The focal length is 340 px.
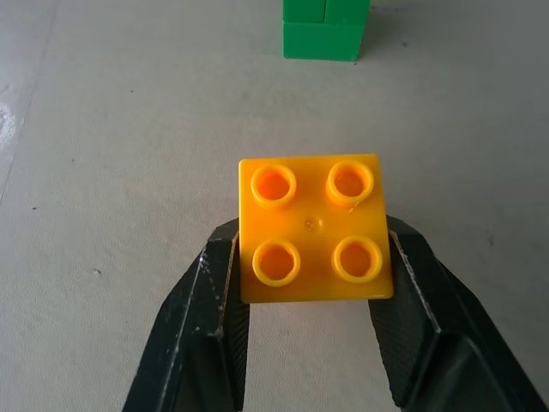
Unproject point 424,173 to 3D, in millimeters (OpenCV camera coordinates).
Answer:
(55, -12, 123)

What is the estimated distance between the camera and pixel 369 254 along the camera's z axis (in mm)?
74

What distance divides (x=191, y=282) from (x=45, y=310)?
84 millimetres

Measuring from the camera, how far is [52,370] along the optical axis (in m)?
0.111

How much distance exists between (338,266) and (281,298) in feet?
0.046

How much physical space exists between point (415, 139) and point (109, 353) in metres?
0.134

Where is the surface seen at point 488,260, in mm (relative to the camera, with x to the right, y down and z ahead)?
(71, 18, 110)

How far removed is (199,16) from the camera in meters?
0.160

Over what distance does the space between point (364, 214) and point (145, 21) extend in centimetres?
14.9

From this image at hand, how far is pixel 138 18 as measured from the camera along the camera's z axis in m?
0.162

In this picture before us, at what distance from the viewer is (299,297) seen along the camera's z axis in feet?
0.240

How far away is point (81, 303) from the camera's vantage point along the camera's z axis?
11.8 centimetres

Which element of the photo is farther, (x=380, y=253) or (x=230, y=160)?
(x=230, y=160)

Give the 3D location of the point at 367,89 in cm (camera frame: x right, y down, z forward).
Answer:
(3.8, -4.9, 14.0)

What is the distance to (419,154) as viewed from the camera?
127mm

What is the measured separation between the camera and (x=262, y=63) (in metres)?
0.148

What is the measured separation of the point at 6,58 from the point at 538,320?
0.239 meters

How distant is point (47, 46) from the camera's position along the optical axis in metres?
0.159

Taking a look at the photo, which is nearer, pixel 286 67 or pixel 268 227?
pixel 268 227

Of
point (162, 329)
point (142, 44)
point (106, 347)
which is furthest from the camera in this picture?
point (142, 44)

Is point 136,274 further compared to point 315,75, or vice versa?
point 315,75

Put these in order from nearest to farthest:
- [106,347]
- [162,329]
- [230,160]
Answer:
[162,329] → [106,347] → [230,160]
